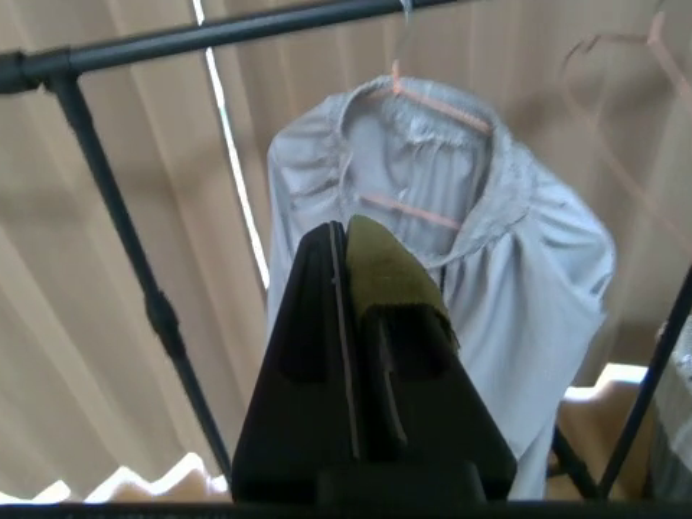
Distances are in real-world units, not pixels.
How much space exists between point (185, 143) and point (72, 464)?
87.8 centimetres

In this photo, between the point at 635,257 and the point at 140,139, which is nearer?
the point at 140,139

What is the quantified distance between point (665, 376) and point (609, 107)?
1.707 ft

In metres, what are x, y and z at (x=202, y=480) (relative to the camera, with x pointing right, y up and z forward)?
(-0.389, -0.599, 1.231)

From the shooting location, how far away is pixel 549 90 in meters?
0.826

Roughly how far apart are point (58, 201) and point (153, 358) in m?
0.387

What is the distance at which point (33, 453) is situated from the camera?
1.029 metres

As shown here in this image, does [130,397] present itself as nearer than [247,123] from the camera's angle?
No

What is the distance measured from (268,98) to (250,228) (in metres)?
0.240

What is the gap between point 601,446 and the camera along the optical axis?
1209 mm

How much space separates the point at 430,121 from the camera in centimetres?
46.2

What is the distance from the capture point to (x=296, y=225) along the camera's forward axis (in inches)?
25.65

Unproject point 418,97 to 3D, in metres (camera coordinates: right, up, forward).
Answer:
(0.068, 0.154, 0.448)

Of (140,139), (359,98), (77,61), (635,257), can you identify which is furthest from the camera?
(635,257)

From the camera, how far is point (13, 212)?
27.59 inches

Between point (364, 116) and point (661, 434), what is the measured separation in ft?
2.978

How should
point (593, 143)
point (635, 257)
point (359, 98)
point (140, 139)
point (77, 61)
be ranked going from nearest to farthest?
point (77, 61)
point (359, 98)
point (140, 139)
point (593, 143)
point (635, 257)

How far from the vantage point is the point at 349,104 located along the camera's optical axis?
485 millimetres

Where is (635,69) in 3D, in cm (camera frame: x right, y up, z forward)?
(49.8, 32.8, 84.4)

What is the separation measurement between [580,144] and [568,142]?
1.04 inches

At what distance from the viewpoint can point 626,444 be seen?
3.087 feet

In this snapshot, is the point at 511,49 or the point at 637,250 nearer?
the point at 511,49

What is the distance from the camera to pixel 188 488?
3.951ft
